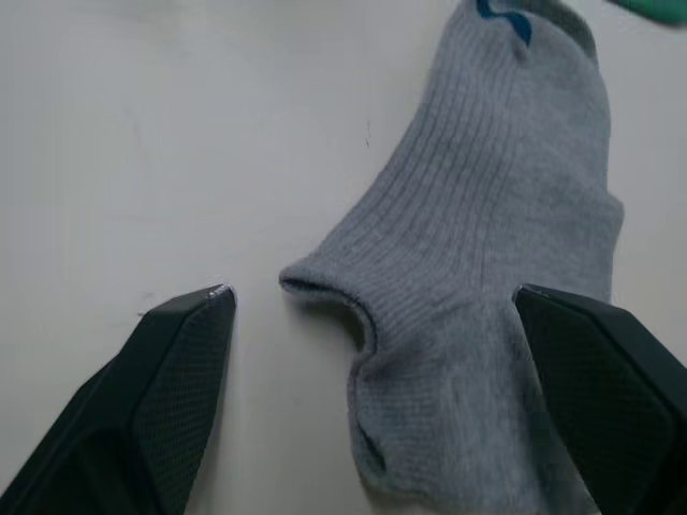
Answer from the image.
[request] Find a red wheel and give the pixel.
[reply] I can't spot any red wheel.
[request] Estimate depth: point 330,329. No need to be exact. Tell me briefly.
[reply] Point 330,329 has a depth from the camera of 101 millimeters.
